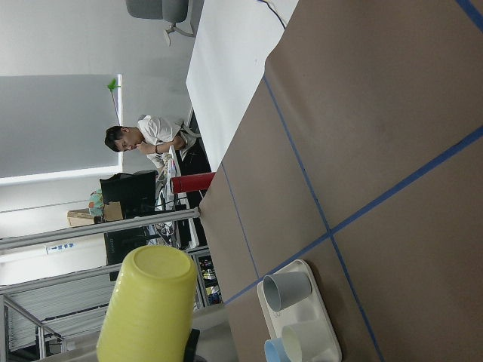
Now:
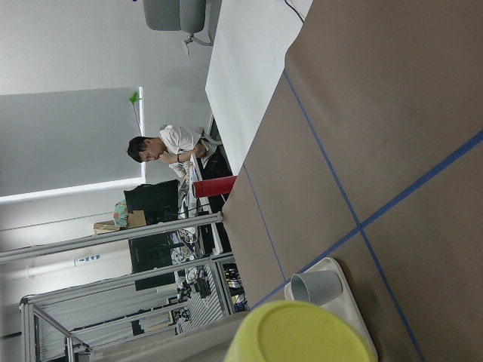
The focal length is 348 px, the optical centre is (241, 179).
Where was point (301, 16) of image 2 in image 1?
[283, 22]
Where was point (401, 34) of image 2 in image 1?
[375, 55]
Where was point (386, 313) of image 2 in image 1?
[350, 314]
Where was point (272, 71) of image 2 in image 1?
[253, 72]
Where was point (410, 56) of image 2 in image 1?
[382, 76]
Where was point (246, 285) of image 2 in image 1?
[221, 281]
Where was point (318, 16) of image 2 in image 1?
[298, 27]
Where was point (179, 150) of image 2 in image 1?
[158, 141]
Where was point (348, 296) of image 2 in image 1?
[316, 296]
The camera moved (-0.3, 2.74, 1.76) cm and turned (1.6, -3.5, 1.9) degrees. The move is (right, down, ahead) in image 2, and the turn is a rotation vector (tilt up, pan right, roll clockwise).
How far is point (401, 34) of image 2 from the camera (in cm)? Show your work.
In image 1: (375, 55)
Lens distortion: small
Corrected for the turn = (375, 55) rotated by (-1.6, 3.5, -1.9) degrees = (394, 58)
Shift in y = 58 - 34 = 24 px
Pixels from centre = 58 - 179 = -121 px
Depth = (focal length × move down - pixels from centre × move ahead) / shift = (348 × 2.74 - (-121) × 1.76) / 24 = (953.52 - (-212.96)) / 24 = 1166.48 / 24 = 48.6 cm
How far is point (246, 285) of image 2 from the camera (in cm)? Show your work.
In image 1: (221, 281)
Lens distortion: small
Corrected for the turn = (221, 281) rotated by (-1.6, 3.5, -1.9) degrees = (246, 292)
Shift in y = 292 - 285 = 7 px, too small to triangulate
Depth by eye ≈ 130.4 cm
